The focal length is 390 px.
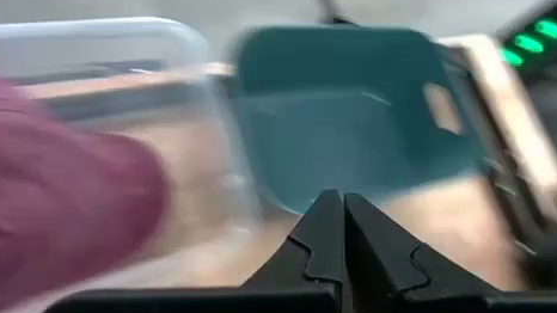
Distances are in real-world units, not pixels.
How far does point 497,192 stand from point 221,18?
1.299 m

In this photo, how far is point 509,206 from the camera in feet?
1.864

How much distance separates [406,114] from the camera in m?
0.523

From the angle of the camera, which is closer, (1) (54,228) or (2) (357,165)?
(1) (54,228)

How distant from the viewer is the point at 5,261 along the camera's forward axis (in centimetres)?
21.1

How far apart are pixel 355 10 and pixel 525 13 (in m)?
1.445

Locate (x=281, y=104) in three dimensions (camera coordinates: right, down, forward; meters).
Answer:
(0.005, -0.067, 0.501)

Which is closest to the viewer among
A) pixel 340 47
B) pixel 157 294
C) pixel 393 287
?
pixel 157 294

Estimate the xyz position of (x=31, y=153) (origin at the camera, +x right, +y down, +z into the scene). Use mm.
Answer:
(-136, -2, 228)

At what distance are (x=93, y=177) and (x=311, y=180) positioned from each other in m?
0.264

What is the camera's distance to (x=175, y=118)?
0.444 m

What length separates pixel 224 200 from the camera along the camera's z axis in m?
0.435

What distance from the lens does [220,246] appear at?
420mm

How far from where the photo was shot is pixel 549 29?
1.768m

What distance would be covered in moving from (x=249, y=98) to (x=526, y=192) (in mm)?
460

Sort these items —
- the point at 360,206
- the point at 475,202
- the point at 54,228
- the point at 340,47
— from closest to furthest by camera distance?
the point at 360,206, the point at 54,228, the point at 340,47, the point at 475,202

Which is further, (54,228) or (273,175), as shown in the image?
(273,175)

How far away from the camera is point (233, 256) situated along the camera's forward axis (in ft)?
1.380

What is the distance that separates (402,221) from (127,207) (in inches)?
13.52

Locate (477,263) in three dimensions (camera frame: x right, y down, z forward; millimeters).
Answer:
(280, 151, 521)

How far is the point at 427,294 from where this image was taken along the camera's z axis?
5.5 centimetres

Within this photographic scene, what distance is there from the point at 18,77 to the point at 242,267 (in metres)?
0.261

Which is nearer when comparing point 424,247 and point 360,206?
point 424,247
